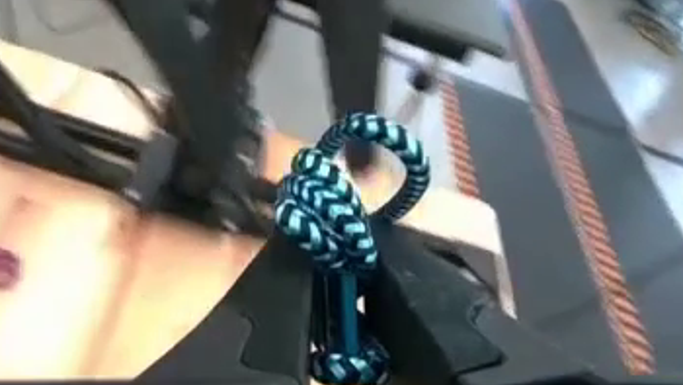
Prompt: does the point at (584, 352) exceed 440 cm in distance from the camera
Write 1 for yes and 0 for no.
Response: 0

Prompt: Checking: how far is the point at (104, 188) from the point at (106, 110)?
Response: 12.4 cm

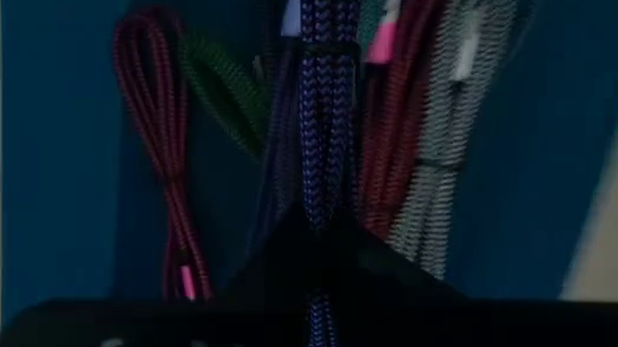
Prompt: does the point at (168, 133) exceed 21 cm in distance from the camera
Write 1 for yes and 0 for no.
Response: 0

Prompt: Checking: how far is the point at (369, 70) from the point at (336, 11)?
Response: 6.3 cm

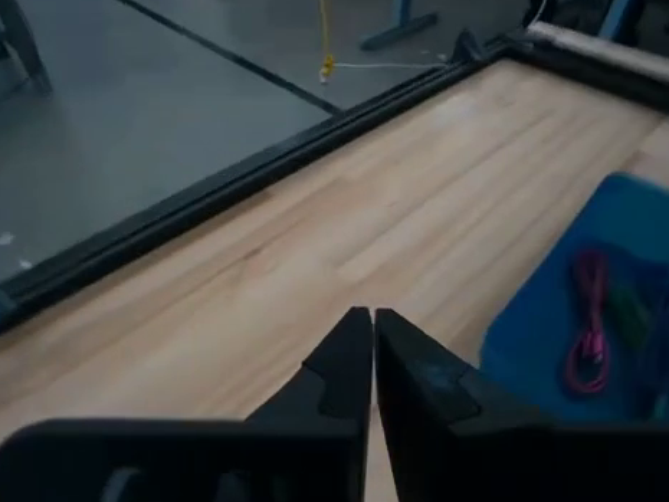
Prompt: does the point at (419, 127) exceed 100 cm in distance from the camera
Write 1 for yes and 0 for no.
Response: 0

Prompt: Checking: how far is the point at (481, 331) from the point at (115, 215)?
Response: 173.0 cm

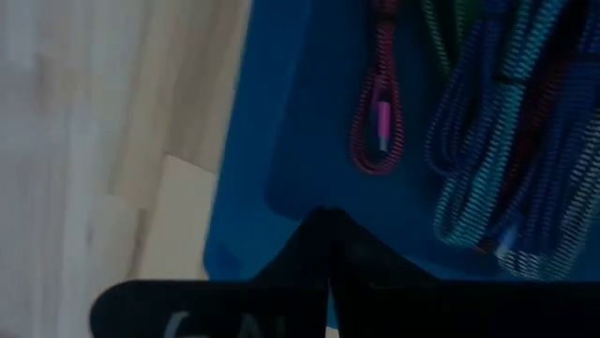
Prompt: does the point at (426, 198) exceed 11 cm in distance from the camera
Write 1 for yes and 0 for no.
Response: 1

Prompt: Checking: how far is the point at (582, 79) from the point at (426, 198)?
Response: 8.5 cm

